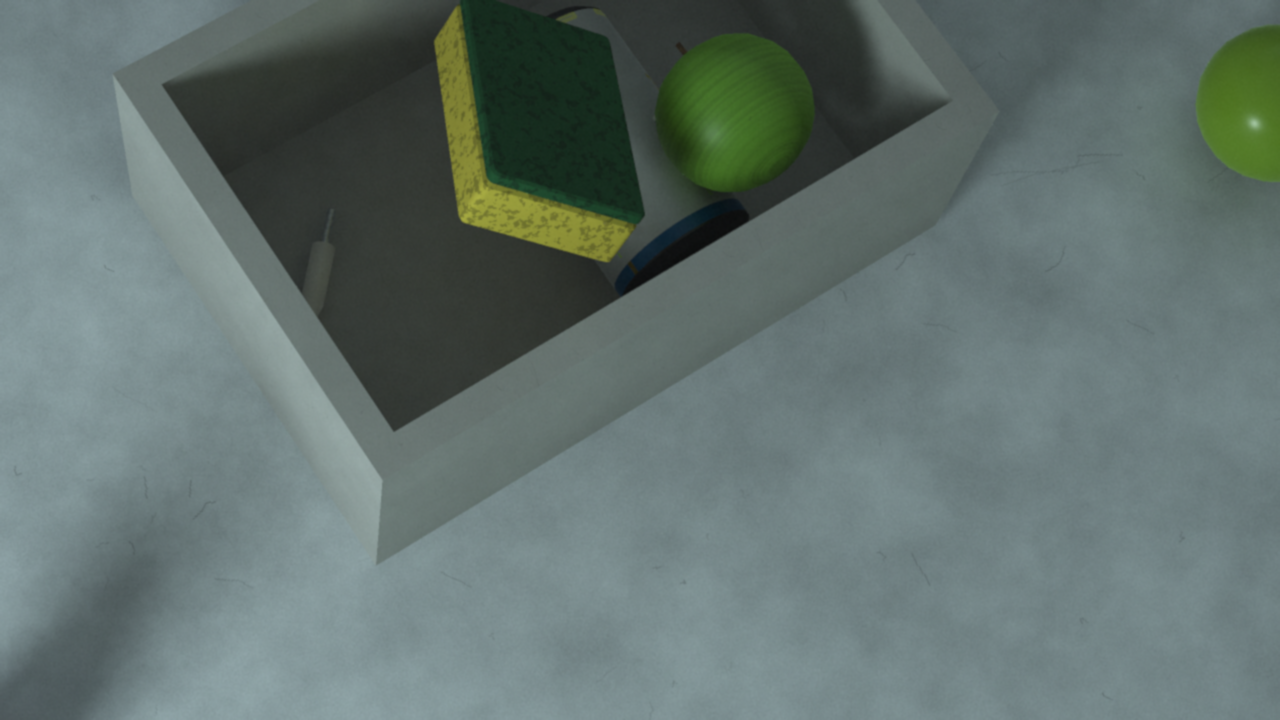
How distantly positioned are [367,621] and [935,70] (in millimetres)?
330

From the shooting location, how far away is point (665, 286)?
1.033 meters

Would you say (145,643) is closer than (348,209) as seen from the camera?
Yes

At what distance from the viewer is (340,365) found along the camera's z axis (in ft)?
3.300

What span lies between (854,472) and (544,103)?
8.81 inches

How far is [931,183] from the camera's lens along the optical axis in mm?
1115

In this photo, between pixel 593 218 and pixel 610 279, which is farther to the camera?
pixel 610 279

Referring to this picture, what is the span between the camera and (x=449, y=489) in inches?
42.01

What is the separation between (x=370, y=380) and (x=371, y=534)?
8.4 centimetres

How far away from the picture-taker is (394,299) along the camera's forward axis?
3.750 ft

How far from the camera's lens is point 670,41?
120.3cm

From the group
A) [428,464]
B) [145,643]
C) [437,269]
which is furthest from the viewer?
[437,269]

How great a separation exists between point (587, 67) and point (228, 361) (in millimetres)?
204

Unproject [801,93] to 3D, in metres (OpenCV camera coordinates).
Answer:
(0.066, -0.110, 1.074)

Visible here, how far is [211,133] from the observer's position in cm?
110.7

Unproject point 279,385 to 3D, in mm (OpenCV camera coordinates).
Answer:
(-149, 11, 1078)

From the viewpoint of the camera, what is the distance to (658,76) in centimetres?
119.6

